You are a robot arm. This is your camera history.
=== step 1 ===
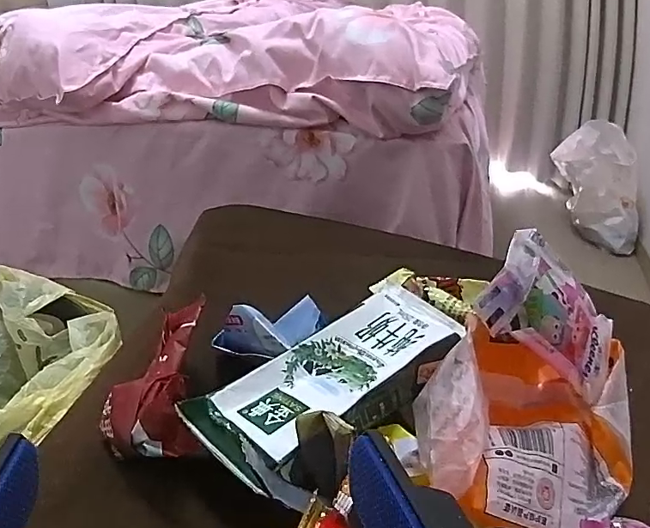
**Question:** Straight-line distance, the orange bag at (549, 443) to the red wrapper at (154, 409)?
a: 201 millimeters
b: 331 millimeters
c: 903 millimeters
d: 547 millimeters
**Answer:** a: 201 millimeters

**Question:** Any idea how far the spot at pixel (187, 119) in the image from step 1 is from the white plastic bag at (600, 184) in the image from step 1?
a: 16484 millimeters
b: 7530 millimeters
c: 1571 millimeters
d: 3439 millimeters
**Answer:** c: 1571 millimeters

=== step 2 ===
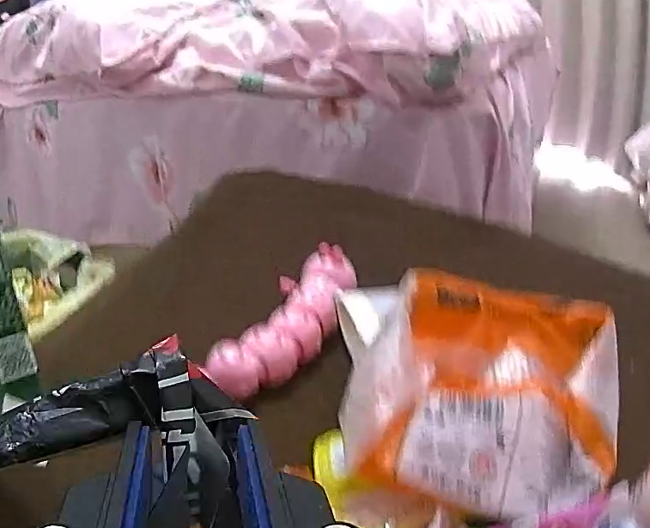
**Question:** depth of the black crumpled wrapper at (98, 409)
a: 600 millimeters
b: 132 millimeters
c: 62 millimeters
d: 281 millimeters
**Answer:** b: 132 millimeters

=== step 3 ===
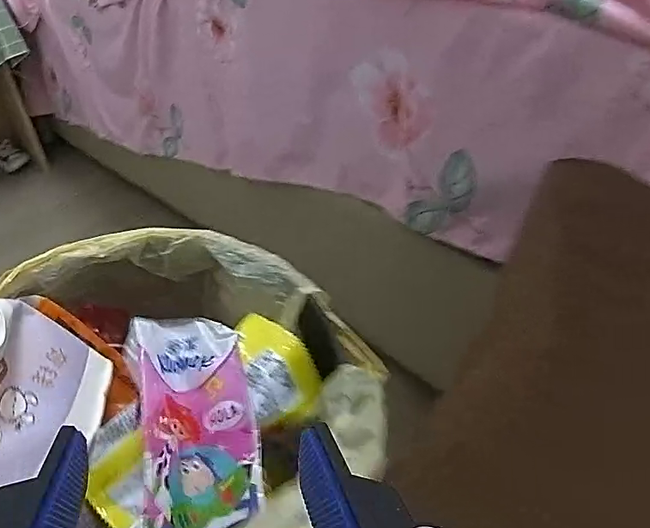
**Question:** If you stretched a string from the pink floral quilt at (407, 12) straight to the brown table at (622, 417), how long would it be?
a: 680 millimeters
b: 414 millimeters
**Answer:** b: 414 millimeters

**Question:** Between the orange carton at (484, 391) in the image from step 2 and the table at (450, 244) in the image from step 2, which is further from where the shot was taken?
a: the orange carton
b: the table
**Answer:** b: the table

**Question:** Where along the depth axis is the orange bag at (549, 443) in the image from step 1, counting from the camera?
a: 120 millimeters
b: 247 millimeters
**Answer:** b: 247 millimeters

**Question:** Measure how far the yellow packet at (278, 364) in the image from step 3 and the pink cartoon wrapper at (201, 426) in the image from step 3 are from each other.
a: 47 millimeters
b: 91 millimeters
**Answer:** a: 47 millimeters

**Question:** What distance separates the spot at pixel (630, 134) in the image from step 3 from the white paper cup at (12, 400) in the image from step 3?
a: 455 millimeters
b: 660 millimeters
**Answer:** a: 455 millimeters

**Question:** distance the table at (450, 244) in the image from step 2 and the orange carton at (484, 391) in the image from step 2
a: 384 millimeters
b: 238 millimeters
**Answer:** b: 238 millimeters

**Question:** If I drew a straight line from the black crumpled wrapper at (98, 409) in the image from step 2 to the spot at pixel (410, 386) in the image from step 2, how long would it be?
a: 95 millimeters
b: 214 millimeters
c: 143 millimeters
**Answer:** c: 143 millimeters

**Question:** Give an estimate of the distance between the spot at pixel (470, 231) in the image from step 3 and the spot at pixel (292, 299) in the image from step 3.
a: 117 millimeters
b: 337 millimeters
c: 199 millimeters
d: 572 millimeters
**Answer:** b: 337 millimeters

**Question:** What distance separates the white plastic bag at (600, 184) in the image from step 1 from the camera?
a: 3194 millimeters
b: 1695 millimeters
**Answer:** b: 1695 millimeters

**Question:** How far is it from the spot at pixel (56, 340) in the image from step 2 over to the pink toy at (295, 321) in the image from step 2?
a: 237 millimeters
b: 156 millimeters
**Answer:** b: 156 millimeters

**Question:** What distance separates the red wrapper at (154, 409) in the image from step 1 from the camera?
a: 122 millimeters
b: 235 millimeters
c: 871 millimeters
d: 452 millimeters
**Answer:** b: 235 millimeters

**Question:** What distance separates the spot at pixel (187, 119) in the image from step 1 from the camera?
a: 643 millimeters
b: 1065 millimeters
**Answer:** a: 643 millimeters

